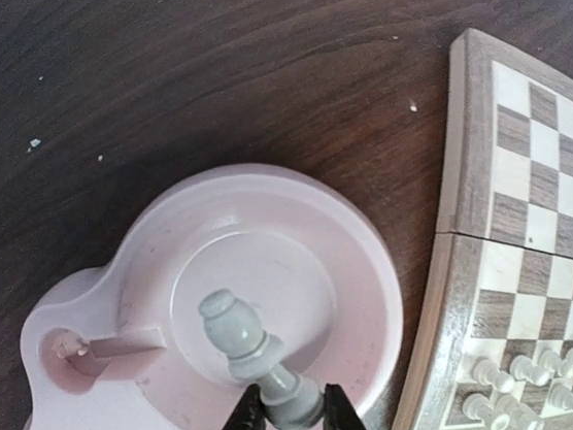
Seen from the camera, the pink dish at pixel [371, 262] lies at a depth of 14.9 centimeters.
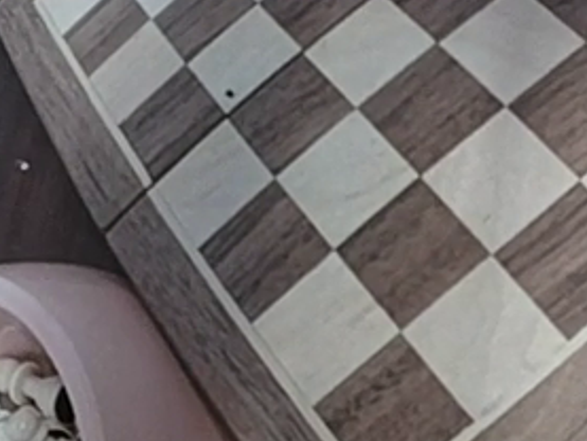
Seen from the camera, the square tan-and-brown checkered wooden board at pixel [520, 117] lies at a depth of 18.6 centimeters.
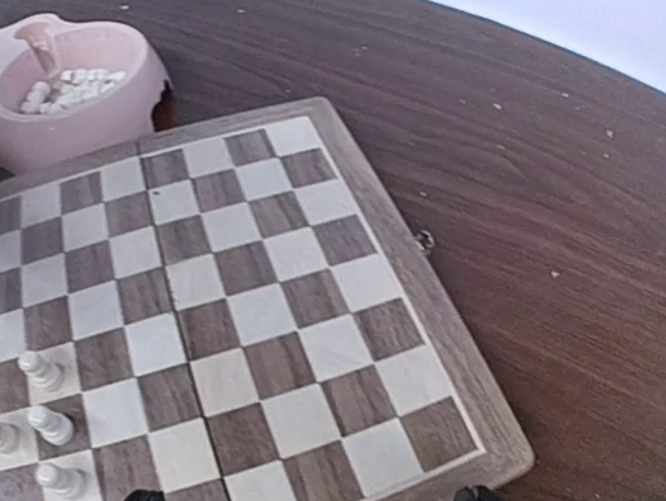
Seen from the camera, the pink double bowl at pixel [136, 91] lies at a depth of 34.5 centimeters.
